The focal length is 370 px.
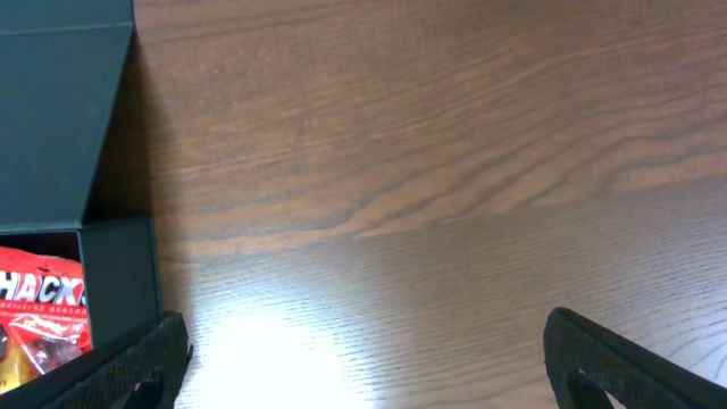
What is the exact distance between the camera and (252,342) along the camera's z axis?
1.097ft

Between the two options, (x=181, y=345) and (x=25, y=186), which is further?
(x=25, y=186)

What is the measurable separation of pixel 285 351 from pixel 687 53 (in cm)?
42.8

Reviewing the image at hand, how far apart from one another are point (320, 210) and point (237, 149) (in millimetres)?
90

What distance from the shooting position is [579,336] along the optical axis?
0.077 metres

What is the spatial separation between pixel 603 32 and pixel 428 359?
0.318 meters

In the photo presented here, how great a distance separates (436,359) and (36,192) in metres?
0.335

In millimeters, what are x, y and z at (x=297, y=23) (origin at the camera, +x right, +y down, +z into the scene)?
(-54, -153, 312)

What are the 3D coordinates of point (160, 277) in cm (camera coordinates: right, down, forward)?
(-18.1, 6.8, 33.3)

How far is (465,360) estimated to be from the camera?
0.329 m

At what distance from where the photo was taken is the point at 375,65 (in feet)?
1.025

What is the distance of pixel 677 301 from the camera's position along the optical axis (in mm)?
319

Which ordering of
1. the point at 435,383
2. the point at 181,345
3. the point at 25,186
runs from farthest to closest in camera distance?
the point at 435,383 → the point at 25,186 → the point at 181,345

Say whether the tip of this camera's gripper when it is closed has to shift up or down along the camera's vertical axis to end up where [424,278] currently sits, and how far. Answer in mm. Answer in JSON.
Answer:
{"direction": "down", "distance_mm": 32}

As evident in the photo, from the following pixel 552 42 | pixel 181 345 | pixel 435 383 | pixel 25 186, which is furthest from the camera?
pixel 435 383

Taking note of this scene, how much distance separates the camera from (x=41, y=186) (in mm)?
251

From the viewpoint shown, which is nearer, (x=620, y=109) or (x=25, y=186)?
(x=25, y=186)

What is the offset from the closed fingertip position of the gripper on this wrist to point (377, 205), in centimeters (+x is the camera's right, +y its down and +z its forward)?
(1.5, -3.3, 22.6)

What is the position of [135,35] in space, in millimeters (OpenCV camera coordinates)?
(-195, -145, 317)

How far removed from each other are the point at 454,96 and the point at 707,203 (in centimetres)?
23.5

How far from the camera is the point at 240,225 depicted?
0.327 meters

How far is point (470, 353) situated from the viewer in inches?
12.94

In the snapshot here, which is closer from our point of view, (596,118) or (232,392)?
(596,118)

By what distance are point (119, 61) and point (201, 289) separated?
0.202m

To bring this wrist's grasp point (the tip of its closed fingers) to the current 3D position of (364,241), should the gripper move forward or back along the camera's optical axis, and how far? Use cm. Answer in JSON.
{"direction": "forward", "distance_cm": 22.9}

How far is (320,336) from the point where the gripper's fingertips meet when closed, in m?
0.255

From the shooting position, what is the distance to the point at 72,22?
316mm
